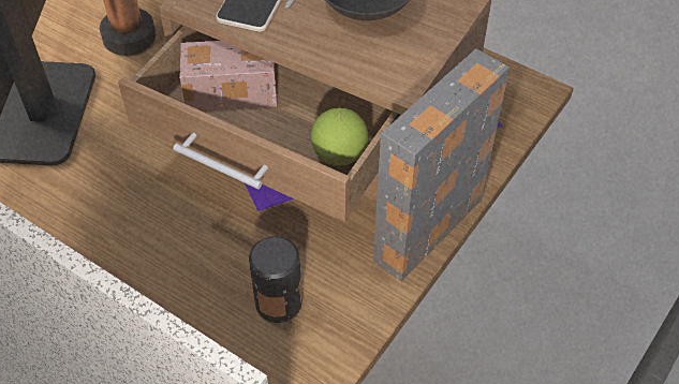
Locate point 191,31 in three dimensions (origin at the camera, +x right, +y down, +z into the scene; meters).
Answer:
(-0.219, -0.237, 1.349)

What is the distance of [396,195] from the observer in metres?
1.16

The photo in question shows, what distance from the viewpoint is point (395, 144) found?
1088 millimetres

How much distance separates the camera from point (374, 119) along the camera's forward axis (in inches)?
51.87

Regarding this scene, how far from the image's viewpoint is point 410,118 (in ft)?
3.63

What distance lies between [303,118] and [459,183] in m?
0.24

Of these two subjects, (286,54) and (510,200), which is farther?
(510,200)

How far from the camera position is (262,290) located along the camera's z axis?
46.88 inches

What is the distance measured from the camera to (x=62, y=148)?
143.4cm

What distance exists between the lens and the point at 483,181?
4.396ft

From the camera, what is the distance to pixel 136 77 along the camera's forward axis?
127.3 centimetres

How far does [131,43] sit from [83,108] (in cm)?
14.8

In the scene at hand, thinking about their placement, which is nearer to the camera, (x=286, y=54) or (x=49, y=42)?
(x=286, y=54)

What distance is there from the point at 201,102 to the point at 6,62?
1.022ft

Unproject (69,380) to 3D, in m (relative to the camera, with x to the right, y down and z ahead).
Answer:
(-0.389, 0.271, 1.299)

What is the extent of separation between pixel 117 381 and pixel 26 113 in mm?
556
